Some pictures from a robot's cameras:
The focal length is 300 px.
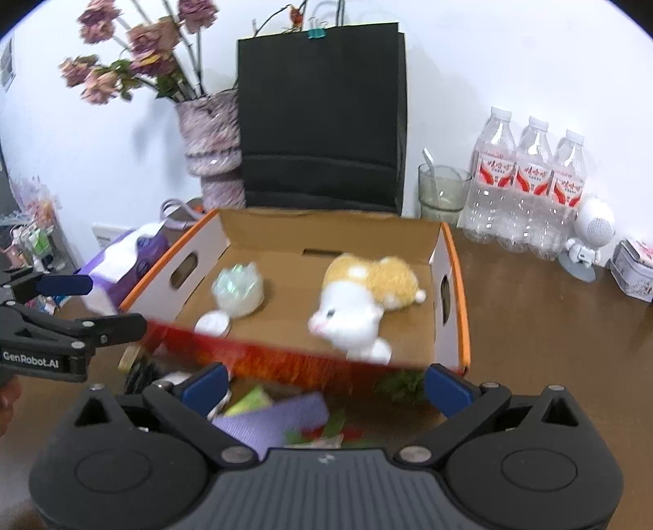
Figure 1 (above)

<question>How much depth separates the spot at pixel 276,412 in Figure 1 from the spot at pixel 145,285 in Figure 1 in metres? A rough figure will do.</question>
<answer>0.07</answer>
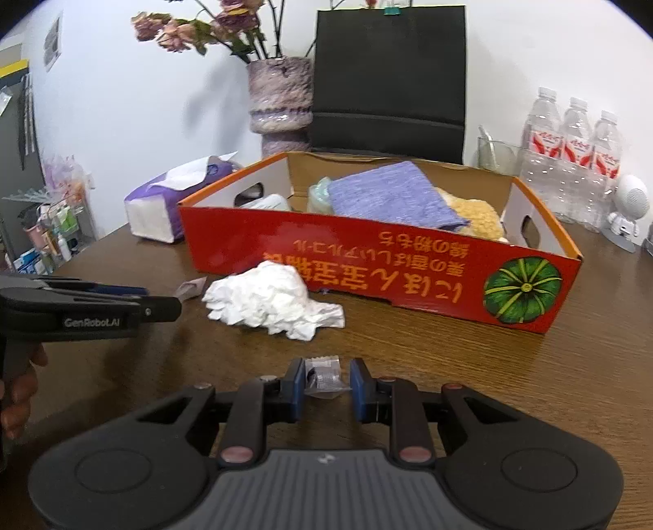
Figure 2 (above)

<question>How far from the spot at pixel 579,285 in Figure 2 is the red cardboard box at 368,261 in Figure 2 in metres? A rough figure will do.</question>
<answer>0.26</answer>
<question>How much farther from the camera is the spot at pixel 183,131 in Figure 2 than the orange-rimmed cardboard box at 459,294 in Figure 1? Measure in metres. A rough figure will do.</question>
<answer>0.48</answer>
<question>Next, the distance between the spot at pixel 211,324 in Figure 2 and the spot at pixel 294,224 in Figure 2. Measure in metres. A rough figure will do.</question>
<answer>0.10</answer>
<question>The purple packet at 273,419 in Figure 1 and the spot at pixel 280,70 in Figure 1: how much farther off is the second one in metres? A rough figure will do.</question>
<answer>0.12</answer>
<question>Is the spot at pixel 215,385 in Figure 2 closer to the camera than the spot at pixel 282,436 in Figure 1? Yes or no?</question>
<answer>yes</answer>
